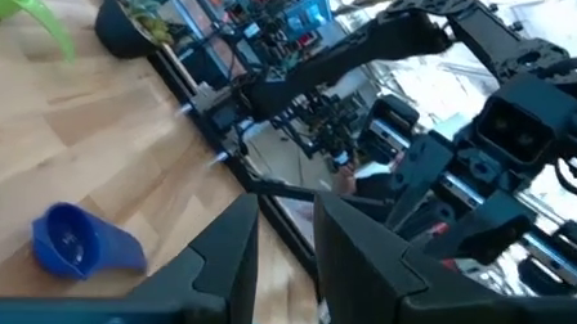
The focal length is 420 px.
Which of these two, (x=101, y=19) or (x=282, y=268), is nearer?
(x=101, y=19)

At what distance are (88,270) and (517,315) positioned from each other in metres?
0.294

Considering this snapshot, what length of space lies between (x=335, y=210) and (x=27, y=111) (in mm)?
349

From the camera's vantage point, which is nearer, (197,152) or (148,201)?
(148,201)

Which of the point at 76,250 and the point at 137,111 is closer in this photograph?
the point at 76,250

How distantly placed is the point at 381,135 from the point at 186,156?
0.352m

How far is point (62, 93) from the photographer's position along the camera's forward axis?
0.408 m

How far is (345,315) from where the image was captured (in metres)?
0.084

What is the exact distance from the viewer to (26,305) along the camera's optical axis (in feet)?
0.110

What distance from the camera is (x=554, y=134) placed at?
0.277 metres

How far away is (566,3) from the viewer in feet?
10.950

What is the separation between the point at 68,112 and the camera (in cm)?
40.1

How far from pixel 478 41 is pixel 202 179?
405 millimetres

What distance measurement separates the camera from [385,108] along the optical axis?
347mm

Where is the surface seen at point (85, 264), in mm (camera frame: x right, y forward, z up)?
(-144, 287, -73)

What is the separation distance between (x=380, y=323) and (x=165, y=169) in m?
0.493

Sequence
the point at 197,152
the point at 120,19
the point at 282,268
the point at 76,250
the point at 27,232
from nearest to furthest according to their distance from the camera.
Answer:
the point at 27,232, the point at 76,250, the point at 120,19, the point at 197,152, the point at 282,268

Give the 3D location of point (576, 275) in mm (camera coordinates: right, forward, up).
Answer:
(182, 284, -72)

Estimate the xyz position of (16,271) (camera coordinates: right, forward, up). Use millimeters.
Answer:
(-171, 250, -69)

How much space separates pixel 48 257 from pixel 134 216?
0.145 meters

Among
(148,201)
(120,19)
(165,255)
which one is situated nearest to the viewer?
(165,255)

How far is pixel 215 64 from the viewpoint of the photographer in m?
1.868

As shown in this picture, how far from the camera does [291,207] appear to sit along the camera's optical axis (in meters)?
0.921
